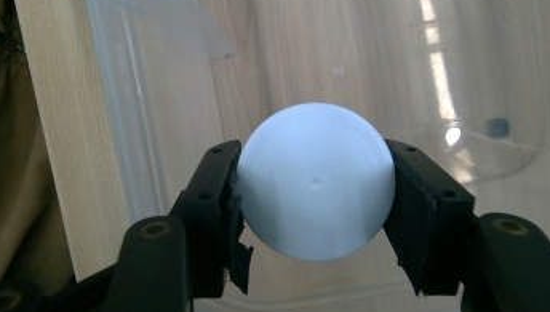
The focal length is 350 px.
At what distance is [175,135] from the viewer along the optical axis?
0.193m

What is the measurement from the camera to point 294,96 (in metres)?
0.187

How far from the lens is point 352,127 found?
0.277ft

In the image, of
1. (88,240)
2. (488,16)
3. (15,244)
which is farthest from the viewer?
(15,244)

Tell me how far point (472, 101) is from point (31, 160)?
0.260m

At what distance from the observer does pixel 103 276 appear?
0.068 m

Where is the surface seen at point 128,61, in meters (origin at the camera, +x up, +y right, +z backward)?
(0.052, -0.080, -0.190)

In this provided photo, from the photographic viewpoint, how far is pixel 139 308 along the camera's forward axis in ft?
0.167

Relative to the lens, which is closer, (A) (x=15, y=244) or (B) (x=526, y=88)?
(B) (x=526, y=88)

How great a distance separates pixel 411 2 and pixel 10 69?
0.766 feet

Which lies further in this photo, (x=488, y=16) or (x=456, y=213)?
(x=488, y=16)

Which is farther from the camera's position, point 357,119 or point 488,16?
point 488,16

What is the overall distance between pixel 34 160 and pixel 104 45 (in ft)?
0.291

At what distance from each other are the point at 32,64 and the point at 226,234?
0.182 m

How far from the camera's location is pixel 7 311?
54mm

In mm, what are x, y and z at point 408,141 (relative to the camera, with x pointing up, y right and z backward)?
(8, 72, -186)

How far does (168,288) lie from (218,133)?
142mm

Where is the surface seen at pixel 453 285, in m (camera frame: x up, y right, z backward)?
(-0.028, 0.039, -0.075)

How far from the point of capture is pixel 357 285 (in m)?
0.198

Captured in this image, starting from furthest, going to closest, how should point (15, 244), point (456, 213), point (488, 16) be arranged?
point (15, 244) > point (488, 16) > point (456, 213)

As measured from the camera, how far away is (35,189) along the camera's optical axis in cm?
22.0

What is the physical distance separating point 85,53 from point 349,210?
177 mm

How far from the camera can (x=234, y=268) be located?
8.3cm
